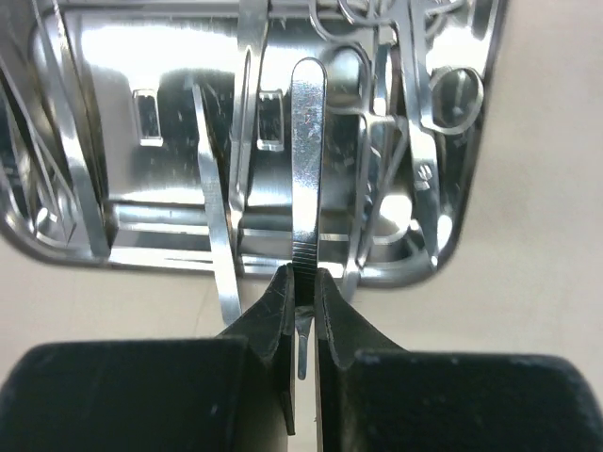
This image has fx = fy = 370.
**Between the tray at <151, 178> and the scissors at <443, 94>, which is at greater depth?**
the tray

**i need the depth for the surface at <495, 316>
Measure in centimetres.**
20.3 cm

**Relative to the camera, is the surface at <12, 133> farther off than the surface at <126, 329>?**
no

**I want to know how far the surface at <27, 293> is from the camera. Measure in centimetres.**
22.8 cm

